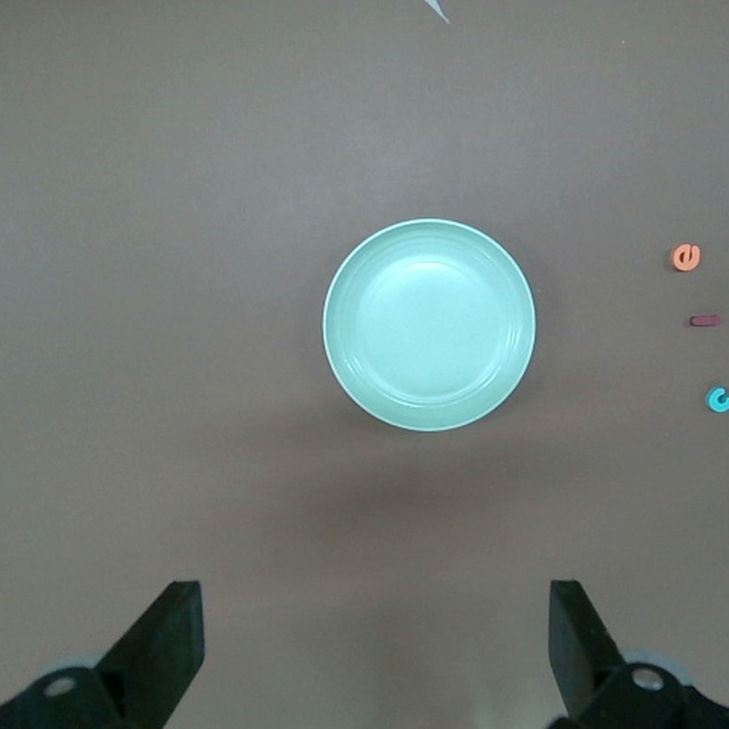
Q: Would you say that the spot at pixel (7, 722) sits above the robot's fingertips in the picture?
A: no
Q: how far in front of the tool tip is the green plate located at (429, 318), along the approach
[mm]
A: around 409 mm
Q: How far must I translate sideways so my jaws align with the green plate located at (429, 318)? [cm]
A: right 2.3 cm
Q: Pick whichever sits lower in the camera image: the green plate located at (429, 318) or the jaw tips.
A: the jaw tips
